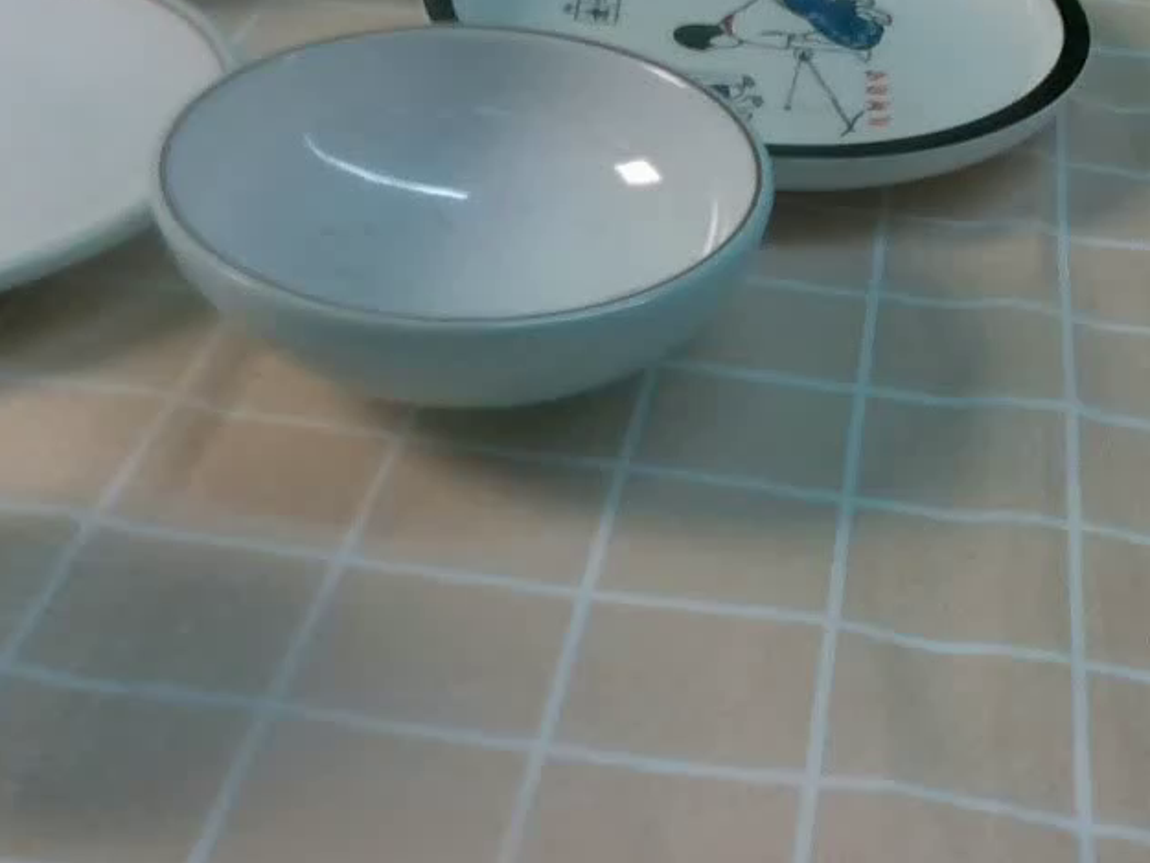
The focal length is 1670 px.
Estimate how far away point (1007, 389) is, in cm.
38.5
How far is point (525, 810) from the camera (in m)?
0.282
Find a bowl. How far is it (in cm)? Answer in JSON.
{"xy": [462, 168], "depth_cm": 40.9}
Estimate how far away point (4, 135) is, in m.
0.415
